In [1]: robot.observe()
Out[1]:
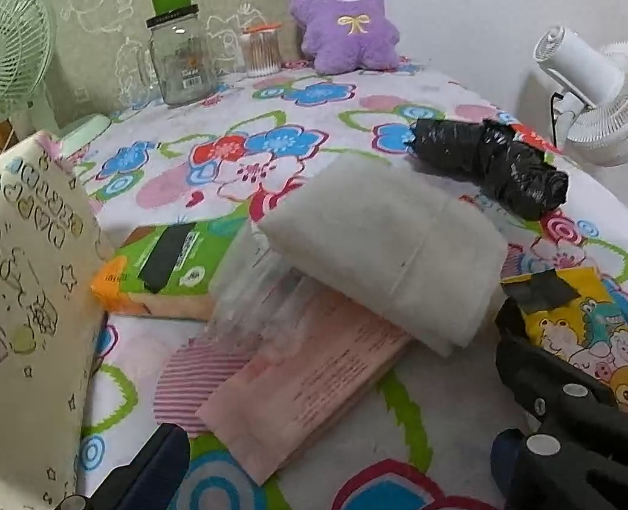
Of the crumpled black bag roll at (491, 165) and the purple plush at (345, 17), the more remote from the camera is the purple plush.
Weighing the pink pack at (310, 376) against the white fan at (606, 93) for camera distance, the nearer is the pink pack.
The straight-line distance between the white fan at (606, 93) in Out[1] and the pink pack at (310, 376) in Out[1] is 71.5 centimetres.
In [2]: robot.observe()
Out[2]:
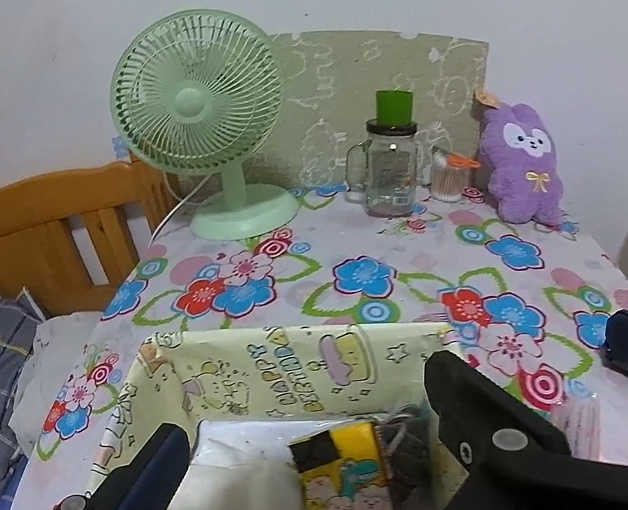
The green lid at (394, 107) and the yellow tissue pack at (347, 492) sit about 46.8 centimetres from each other.
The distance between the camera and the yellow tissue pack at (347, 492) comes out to 16.6 centimetres.
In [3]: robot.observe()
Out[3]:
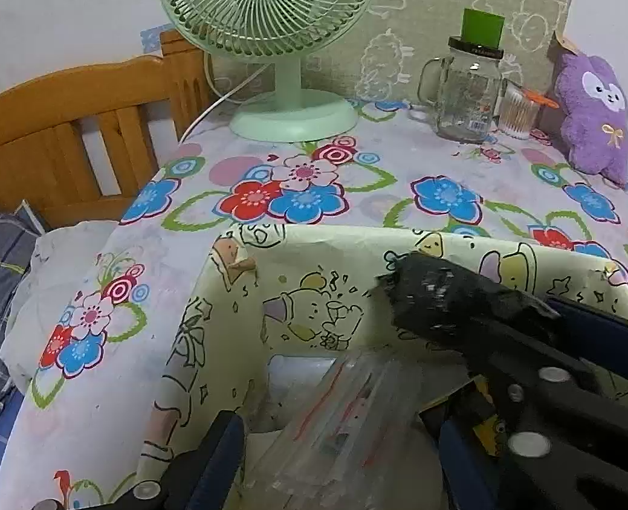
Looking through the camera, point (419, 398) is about 15.3 centimetres away.
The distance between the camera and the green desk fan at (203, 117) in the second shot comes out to 39.9 centimetres.
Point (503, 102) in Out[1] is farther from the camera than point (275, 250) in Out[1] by 54.3 centimetres.
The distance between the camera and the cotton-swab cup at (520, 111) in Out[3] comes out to 47.6 centimetres.
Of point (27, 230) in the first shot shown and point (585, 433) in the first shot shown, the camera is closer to point (585, 433) in the first shot shown.
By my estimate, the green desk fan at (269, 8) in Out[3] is 30.5 centimetres from the camera.
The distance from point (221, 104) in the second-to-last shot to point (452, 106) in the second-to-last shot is 40.7 centimetres.
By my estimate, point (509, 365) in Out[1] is 11.2 centimetres from the camera.
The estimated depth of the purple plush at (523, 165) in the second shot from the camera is 51.3 centimetres.
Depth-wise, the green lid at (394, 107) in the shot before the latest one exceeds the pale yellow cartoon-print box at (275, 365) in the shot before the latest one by 25.8 centimetres.
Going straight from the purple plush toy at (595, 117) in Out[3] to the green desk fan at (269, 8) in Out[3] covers 46.5 centimetres.
